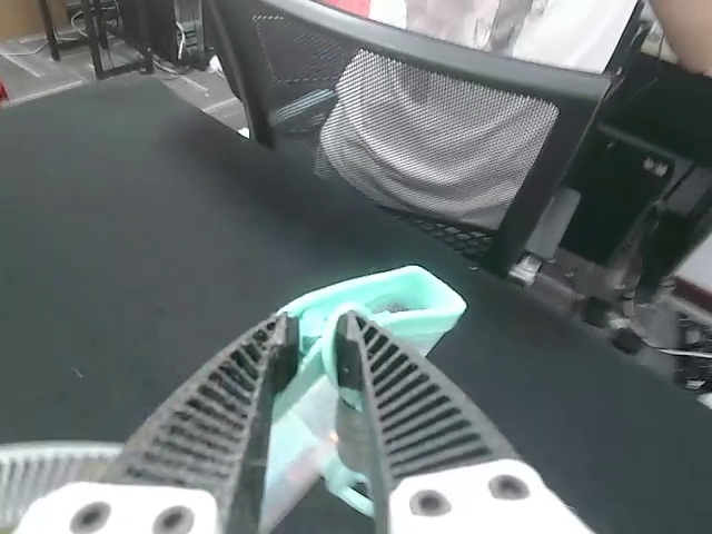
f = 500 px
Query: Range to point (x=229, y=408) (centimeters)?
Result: About 9.6 centimeters.
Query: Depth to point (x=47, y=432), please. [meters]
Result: About 0.295 meters.
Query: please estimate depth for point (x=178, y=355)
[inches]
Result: About 13.5 inches.
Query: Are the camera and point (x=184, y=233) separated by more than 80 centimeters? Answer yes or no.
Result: No.
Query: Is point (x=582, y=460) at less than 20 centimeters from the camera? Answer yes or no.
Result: No.
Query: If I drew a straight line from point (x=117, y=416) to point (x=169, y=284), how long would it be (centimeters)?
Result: About 10.7 centimeters.
